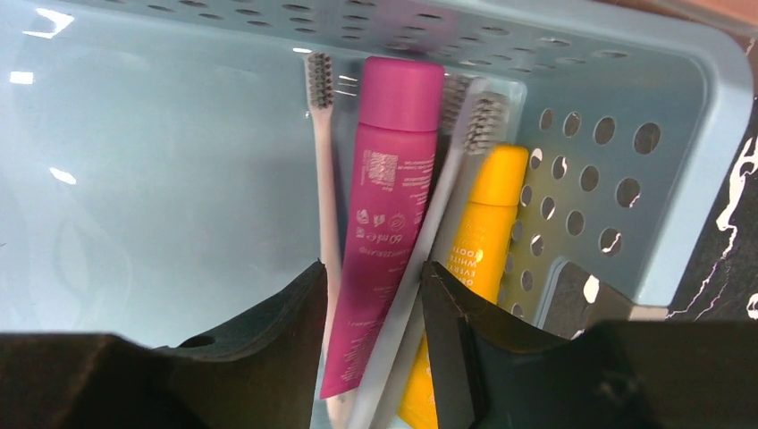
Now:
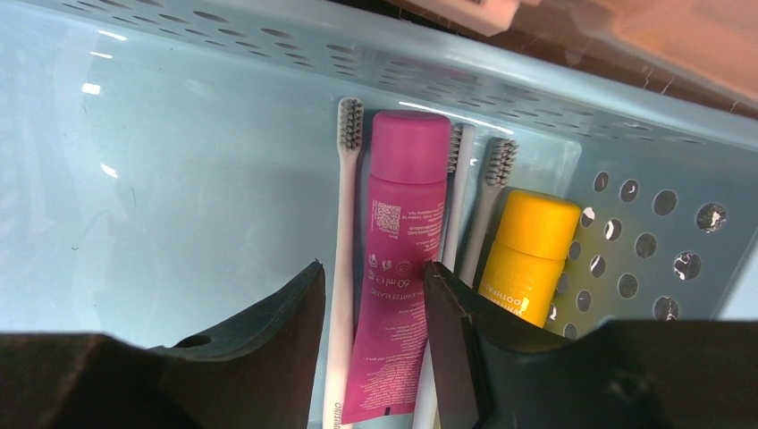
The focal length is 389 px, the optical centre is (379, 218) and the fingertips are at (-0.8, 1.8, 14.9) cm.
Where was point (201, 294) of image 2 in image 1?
[170, 285]
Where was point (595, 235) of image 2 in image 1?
[544, 176]
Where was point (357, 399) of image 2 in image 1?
[338, 370]
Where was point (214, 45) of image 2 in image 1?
[157, 11]
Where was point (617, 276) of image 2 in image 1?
[565, 215]
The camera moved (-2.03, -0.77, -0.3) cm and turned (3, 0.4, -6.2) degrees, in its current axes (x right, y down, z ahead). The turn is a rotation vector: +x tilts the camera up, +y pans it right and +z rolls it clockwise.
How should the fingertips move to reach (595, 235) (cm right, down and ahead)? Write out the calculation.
Same point in image 1: (544, 176)
Lens distortion: small
Without the rotation = (544, 176) rotated by (-3, -0.4, 6.2) degrees = (543, 214)
Disparity in x = 543 - 595 = -52 px
Pixels from centre = 543 - 379 = 164 px
Depth = (focal length * move right - pixels from centre * move ahead) / disparity = (389 * (-2.03) - 164 * (-0.3)) / (-52) = (-789.67 - (-49.2)) / (-52) = -740.47 / (-52) = 14.2 cm
Right of the camera = (x - centre x) * depth / focal length = (595 - 379) * 14.2 / 389 = 7.9 cm
Down from the camera = (y - centre y) * depth / focal length = (235 - 218) * 14.2 / 389 = 0.6 cm
From the fingertips = (right, down, depth) - fingertips = (7.9, 0.6, 14.2) - (-0.8, 1.8, 14.9) = (8.7, -1.2, -0.7) cm
If I closed now, would that point be between the fingertips? no
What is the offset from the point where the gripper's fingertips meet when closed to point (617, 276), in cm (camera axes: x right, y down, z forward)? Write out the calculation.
Same point in image 1: (565, 215)
Lens distortion: small
Without the rotation = (565, 215) rotated by (-3, -0.4, 6.2) degrees = (560, 255)
Disparity in x = 560 - 617 = -57 px
Pixels from centre = 560 - 379 = 181 px
Depth = (focal length * move right - pixels from centre * move ahead) / disparity = (389 * (-2.03) - 181 * (-0.3)) / (-57) = (-789.67 - (-54.3)) / (-57) = -735.37 / (-57) = 12.9 cm
Right of the camera = (x - centre x) * depth / focal length = (617 - 379) * 12.9 / 389 = 7.9 cm
Down from the camera = (y - centre y) * depth / focal length = (276 - 218) * 12.9 / 389 = 1.9 cm
From the fingertips = (right, down, depth) - fingertips = (7.9, 1.9, 12.9) - (-0.8, 1.8, 14.9) = (8.7, 0.1, -2.0) cm
If I closed now, would that point be between the fingertips? no
